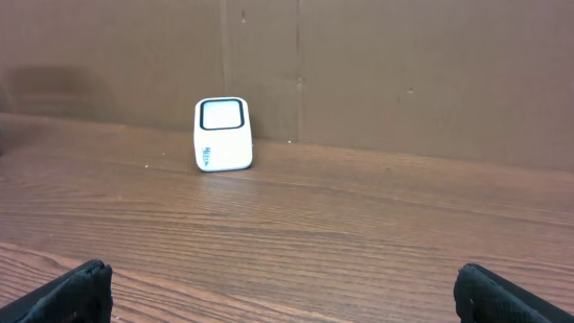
How far is the surface at x=273, y=4 from me, looking through this camera (inches)? Leave out the unit.
Answer: 22.1
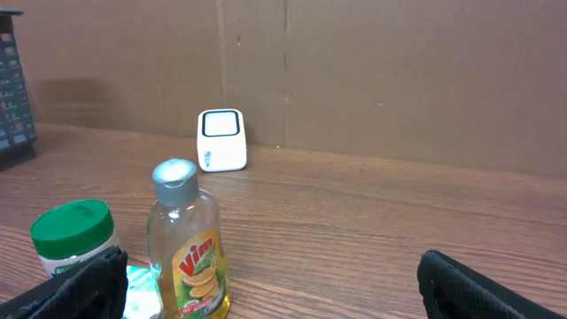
How far is the surface at x=83, y=177 from me, looking through this camera (inches)? Leave out the unit.
Answer: 21.0
